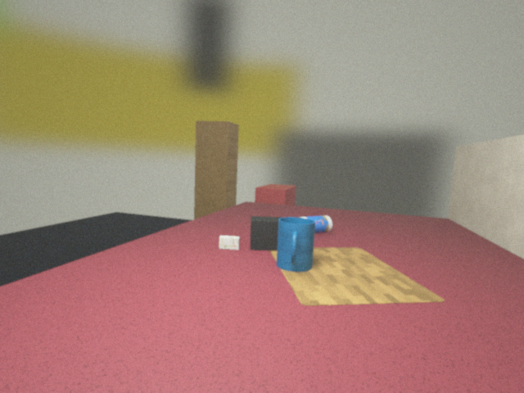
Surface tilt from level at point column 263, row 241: 90°
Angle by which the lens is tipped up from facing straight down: 83°
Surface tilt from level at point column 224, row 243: 90°
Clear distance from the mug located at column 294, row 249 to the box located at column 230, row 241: 0.13 m
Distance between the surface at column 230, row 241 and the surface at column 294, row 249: 0.24 m
